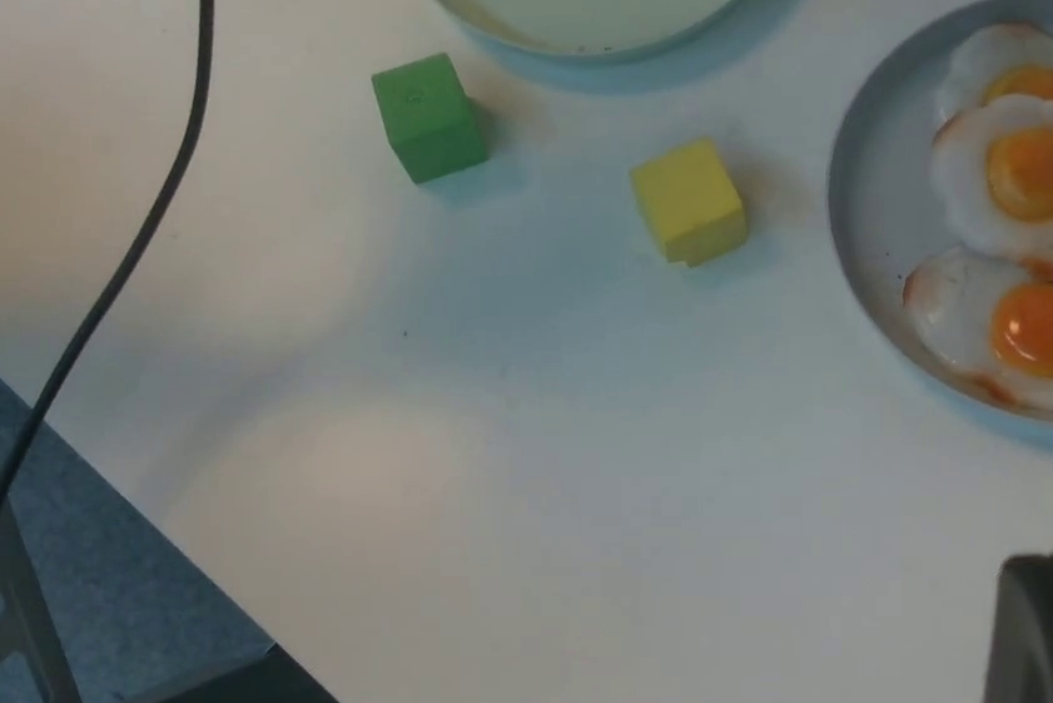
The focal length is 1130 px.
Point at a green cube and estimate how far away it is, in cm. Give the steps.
Location: (428, 117)
Endpoints: (412, 61), (449, 173)
Apparent size = sqrt((449 - 412)**2 + (173 - 61)**2) = 118 px
Real size ~ 5.1 cm
Depth = focal length * real size / apparent size = 1130 * 5.1 / 118 = 48.8 cm
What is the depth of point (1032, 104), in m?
0.486
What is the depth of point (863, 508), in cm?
45.4
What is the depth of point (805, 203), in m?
0.499
